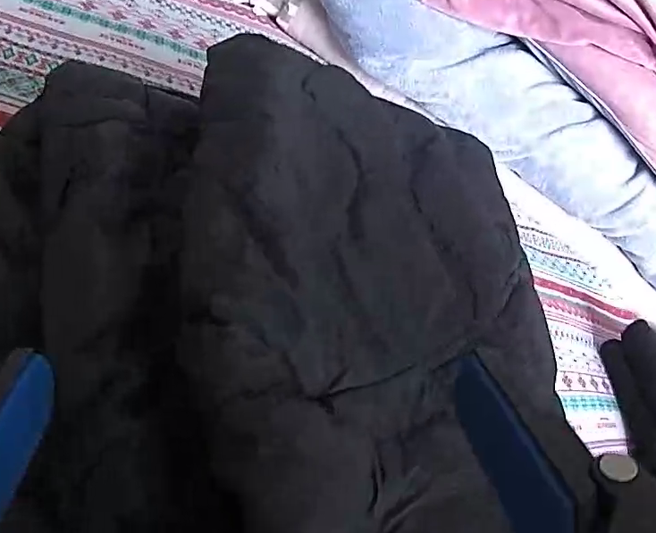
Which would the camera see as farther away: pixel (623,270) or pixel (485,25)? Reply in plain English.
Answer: Pixel (623,270) is the farther one.
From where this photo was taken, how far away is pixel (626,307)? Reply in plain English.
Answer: Somewhere near 66.4 centimeters.
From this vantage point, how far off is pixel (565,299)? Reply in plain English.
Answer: I'd estimate 57.4 centimeters.
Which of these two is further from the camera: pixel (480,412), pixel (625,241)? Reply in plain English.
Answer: That would be pixel (625,241).
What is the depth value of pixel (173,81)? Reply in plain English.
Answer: Roughly 39.0 centimeters.
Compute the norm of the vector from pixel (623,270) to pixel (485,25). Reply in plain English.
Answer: The distance is about 36.4 centimeters.
